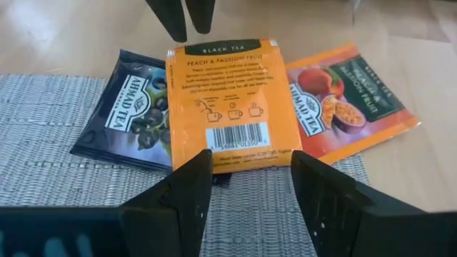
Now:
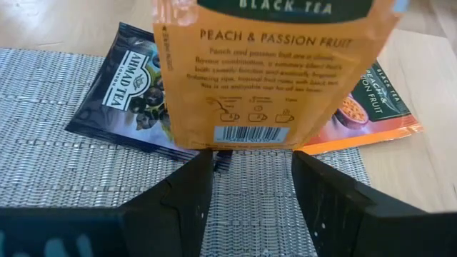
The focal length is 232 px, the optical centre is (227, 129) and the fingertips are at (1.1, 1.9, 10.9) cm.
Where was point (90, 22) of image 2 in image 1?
[94, 46]
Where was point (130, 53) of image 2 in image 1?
[131, 77]
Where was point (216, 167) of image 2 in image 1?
[217, 183]
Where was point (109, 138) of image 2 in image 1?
[113, 159]
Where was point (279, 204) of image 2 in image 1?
[282, 220]
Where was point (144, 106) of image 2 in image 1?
[145, 127]
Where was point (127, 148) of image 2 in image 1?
[130, 167]
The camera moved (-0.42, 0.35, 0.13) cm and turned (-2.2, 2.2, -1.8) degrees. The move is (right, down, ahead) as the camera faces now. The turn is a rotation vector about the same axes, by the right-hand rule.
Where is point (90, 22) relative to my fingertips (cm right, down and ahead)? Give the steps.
Match in image 1: (94, 46)
Lens distortion: small
Corrected for the turn = (94, 46) rotated by (2.2, -2.2, 1.8) degrees = (83, 29)
Parallax in x = 83 - 90 = -7 px, too small to triangulate
Depth by eye ≈ 13.6 cm
Right of the camera ≈ -8.2 cm
Down from the camera ≈ -6.3 cm
From the fingertips = (right, down, depth) - fingertips = (-8.2, -6.3, 13.6) - (1.1, 1.9, 10.9) = (-9.3, -8.2, 2.7) cm
Would closing now pinch that exact spot? no
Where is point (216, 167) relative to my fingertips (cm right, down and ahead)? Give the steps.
Match in image 1: (217, 183)
Lens distortion: small
Corrected for the turn = (217, 183) rotated by (2.2, -2.2, 1.8) degrees = (207, 173)
Parallax in x = 207 - 216 = -9 px, too small to triangulate
Depth by eye ≈ 10.6 cm
Right of the camera = (x - centre x) · depth / focal length = (216 - 227) · 10.6 / 232 = -0.5 cm
Down from the camera = (y - centre y) · depth / focal length = (167 - 129) · 10.6 / 232 = 1.7 cm
From the fingertips = (right, down, depth) - fingertips = (-0.5, 1.7, 10.6) - (1.1, 1.9, 10.9) = (-1.6, -0.2, -0.3) cm
Would closing now pinch that exact spot? yes
